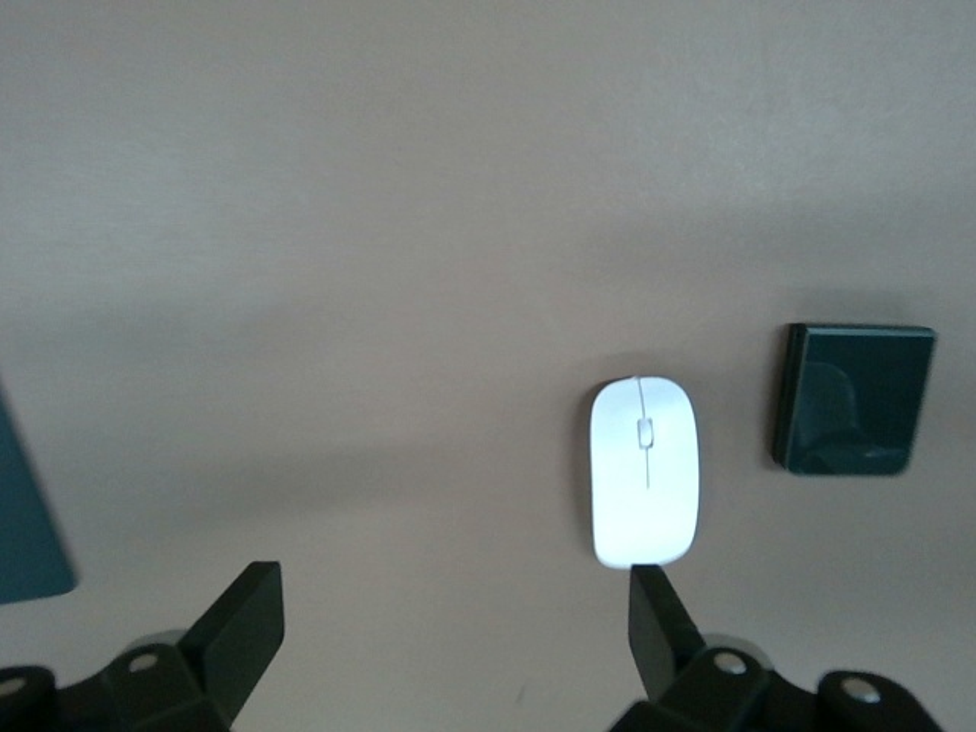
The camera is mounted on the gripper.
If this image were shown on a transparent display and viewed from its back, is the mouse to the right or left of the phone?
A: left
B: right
B
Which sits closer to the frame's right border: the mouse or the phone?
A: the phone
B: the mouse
A
